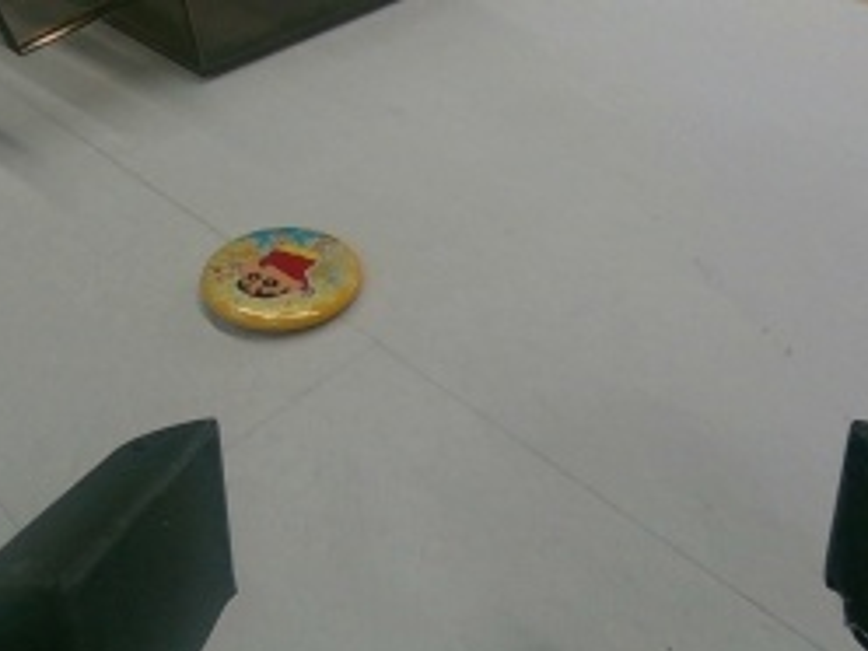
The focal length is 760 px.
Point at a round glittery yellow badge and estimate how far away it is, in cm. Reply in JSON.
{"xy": [285, 274], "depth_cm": 20.9}
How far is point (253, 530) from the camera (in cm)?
16.6
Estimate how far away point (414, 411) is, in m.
0.187
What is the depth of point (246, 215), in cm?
23.7
